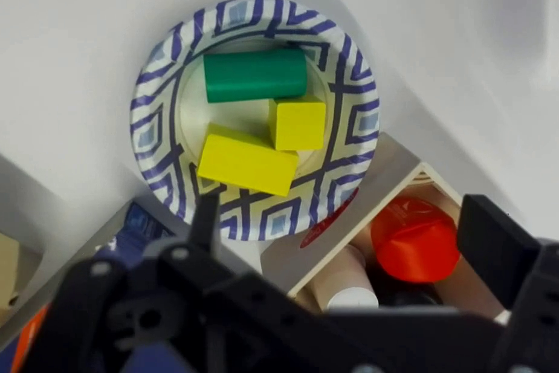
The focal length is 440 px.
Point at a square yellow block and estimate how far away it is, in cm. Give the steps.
Pixel: (300, 125)
Edge pixels: (269, 123), (325, 123)
Size in pixels = 325 − 269 = 56 px
Actual size ≈ 3.5 cm
Distance from the camera = focal length × actual size ÷ size in pixels = 440 × 3.5 ÷ 56 = 27.5 cm
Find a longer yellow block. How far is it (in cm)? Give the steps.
Pixel: (248, 163)
Edge pixels: (201, 149), (295, 174)
Size in pixels = √((295 − 201)² + (174 − 149)²) = 97 px
Actual size ≈ 6.3 cm
Distance from the camera = focal length × actual size ÷ size in pixels = 440 × 6.3 ÷ 97 = 28.6 cm
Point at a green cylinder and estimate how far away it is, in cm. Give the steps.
Pixel: (255, 75)
Edge pixels: (204, 78), (306, 72)
Size in pixels = √((306 − 204)² + (78 − 72)²) = 102 px
Actual size ≈ 6.1 cm
Distance from the camera = focal length × actual size ÷ size in pixels = 440 × 6.1 ÷ 102 = 26.3 cm
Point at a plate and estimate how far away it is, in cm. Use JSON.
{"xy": [149, 129], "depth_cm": 24.8}
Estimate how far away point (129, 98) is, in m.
0.29
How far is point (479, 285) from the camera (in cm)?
32.6
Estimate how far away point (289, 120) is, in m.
0.27
